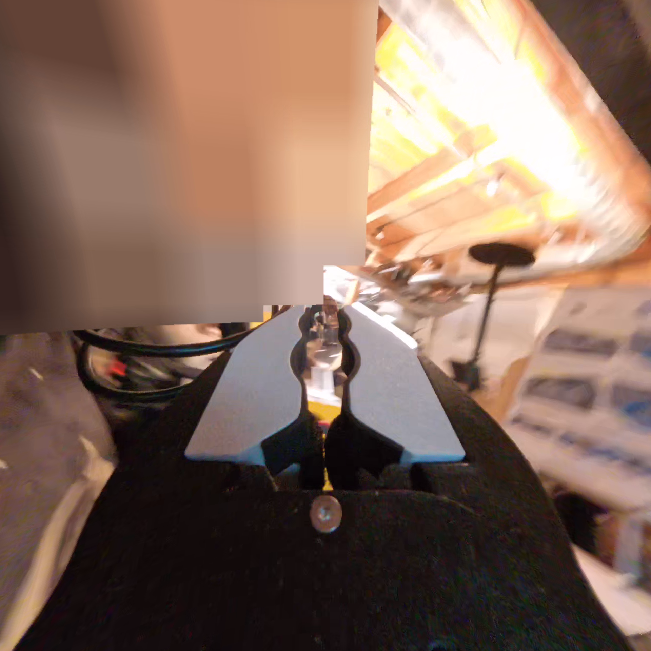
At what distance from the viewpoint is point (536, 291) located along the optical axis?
4.60 metres

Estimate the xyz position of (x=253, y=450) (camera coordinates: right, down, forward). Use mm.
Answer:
(-17, 30, 64)

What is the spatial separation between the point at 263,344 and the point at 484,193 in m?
4.28

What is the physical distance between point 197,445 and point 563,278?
576.3cm

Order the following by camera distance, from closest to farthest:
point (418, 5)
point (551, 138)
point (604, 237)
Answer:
point (418, 5), point (551, 138), point (604, 237)

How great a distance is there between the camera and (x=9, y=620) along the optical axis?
12.8 centimetres

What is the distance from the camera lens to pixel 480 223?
12.532 ft

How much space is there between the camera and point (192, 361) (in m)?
0.33

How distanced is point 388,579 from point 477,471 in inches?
1.23

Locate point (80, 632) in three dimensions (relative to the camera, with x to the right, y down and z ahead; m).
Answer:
(-0.034, 0.042, 0.037)

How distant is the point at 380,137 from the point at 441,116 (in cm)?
69.8

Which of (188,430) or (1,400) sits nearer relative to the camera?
(188,430)

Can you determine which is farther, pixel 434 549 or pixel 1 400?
pixel 1 400

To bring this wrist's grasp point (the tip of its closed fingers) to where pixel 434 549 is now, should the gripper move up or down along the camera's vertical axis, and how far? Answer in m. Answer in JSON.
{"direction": "down", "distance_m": 0.046}

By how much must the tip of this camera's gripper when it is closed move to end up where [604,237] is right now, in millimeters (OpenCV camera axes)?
(2540, -794, 2346)

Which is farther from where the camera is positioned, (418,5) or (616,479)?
(418,5)

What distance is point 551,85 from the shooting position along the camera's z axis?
203.3 cm

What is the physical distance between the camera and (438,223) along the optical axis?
4427mm

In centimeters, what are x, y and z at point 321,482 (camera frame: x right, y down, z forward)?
(-0.3, 11.1, 19.4)

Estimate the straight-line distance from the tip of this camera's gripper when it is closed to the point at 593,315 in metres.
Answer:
0.74

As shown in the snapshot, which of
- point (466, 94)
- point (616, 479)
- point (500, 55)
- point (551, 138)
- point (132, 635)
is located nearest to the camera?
point (132, 635)

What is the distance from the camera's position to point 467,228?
3995 mm

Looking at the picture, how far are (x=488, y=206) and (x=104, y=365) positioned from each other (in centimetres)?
446.4

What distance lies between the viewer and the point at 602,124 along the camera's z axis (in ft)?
7.21

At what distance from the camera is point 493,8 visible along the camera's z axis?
1737 millimetres

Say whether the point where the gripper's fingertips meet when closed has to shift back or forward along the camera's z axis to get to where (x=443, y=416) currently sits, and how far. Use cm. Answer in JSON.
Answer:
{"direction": "back", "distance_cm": 7.1}

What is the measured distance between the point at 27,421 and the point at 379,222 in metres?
5.28
